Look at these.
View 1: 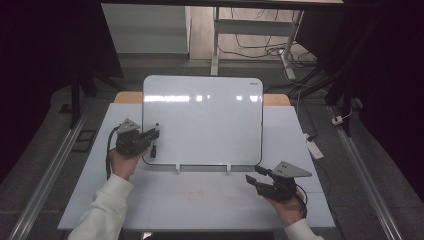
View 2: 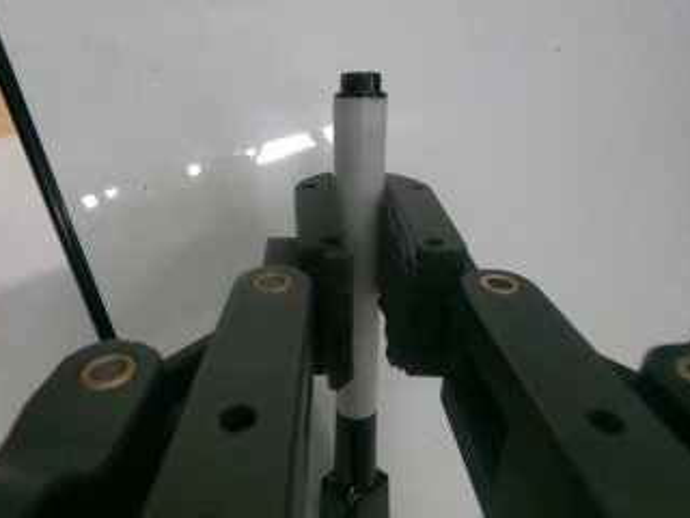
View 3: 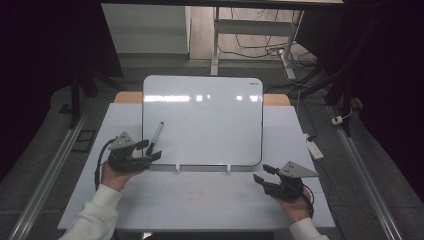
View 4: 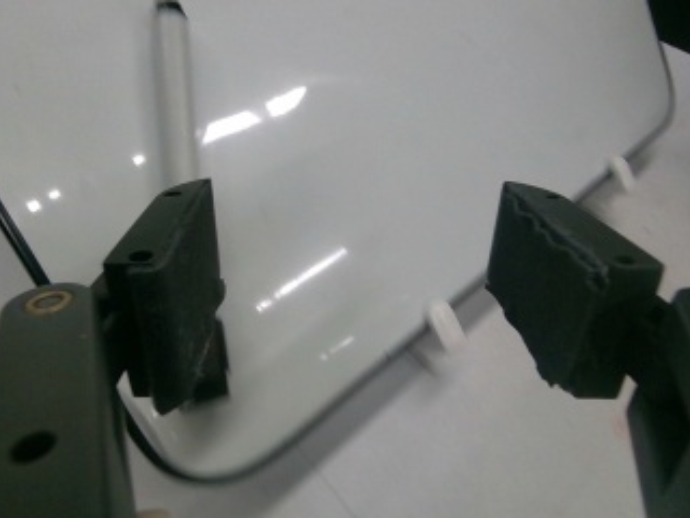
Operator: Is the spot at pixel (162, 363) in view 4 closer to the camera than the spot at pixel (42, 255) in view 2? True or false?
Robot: True
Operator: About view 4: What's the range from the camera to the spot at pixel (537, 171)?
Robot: 24.4 centimetres
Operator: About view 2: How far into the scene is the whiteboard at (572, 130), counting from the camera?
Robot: 18.5 centimetres
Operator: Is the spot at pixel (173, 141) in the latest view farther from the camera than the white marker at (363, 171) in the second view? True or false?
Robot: True
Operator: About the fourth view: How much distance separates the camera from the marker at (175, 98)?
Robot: 14.4 centimetres
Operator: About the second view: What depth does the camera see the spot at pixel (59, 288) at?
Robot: 21.4 centimetres
